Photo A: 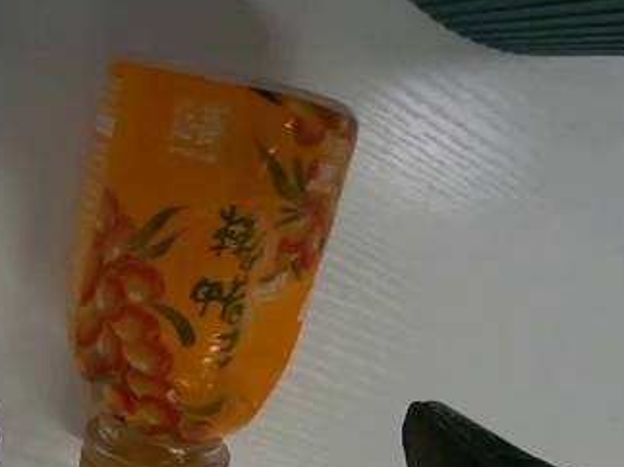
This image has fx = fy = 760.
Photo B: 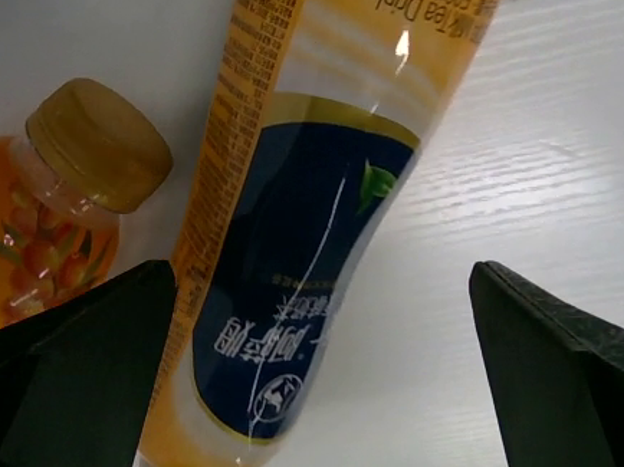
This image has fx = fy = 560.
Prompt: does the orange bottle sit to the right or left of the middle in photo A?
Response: left

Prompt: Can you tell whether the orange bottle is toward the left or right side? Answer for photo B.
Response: left

